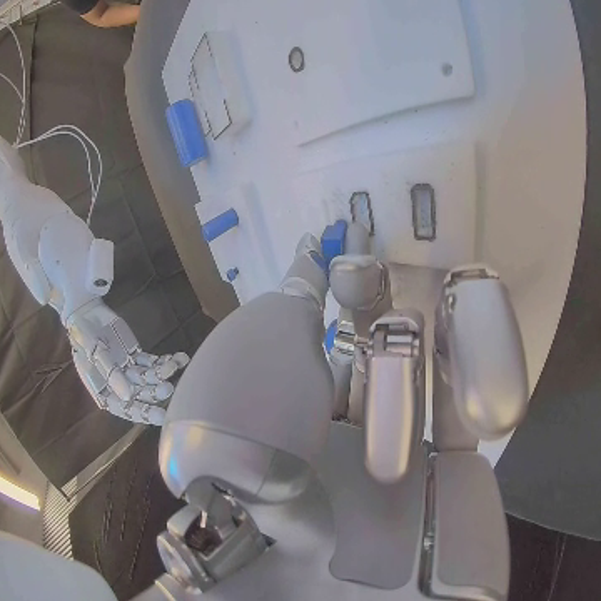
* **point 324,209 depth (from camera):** 6 in
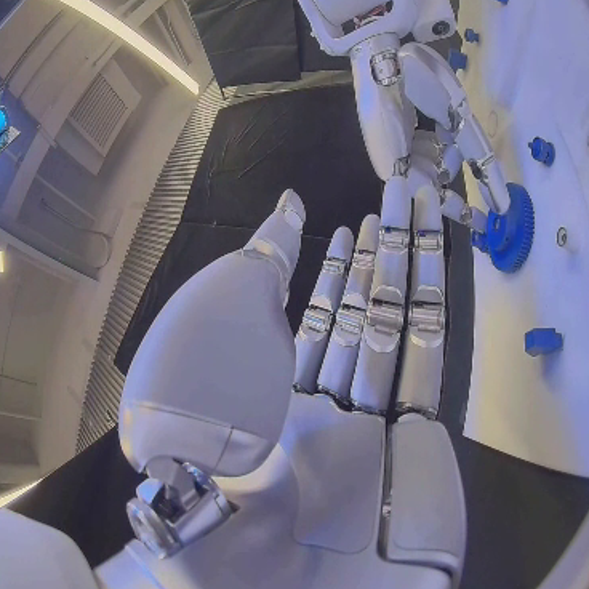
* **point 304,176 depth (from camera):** 34 in
